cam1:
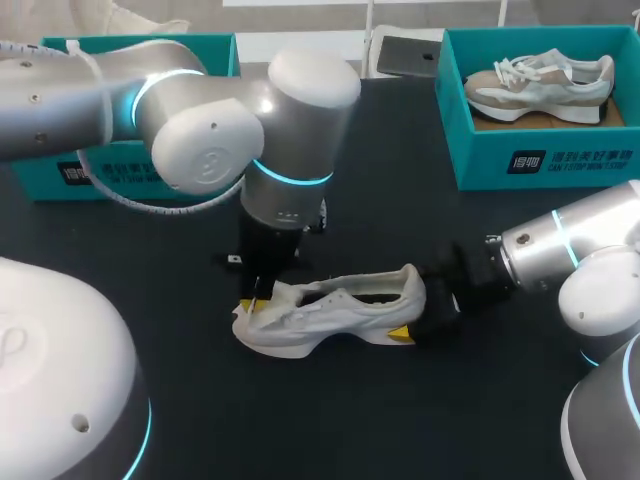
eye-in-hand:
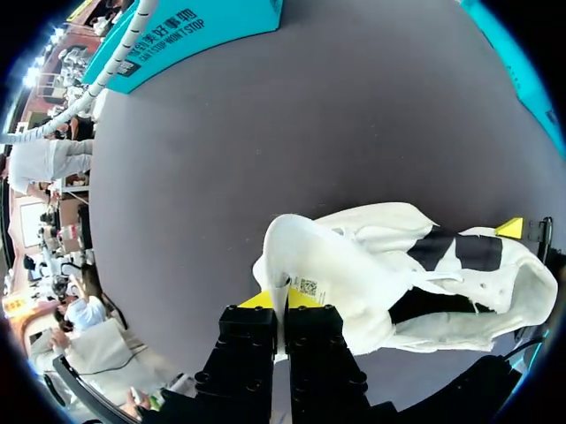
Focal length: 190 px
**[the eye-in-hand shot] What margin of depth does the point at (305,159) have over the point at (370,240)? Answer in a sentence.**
The front-to-back separation from the point at (370,240) back to the point at (305,159) is 2.9 centimetres.

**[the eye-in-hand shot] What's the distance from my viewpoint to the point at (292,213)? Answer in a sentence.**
The point at (292,213) has a depth from the camera of 17.0 centimetres.

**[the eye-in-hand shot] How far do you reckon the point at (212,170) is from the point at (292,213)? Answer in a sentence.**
The distance separating the point at (212,170) and the point at (292,213) is roughly 9.8 centimetres.

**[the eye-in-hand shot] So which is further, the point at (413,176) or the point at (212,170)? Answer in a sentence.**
Checking the point at (413,176) against the point at (212,170), the farther from the camera turns out to be the point at (212,170).

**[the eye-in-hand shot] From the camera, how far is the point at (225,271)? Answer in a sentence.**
The image puts the point at (225,271) at a depth of 19.8 centimetres.

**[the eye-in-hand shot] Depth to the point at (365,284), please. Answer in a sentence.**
From where the picture was taken, the point at (365,284) is about 12.5 centimetres away.

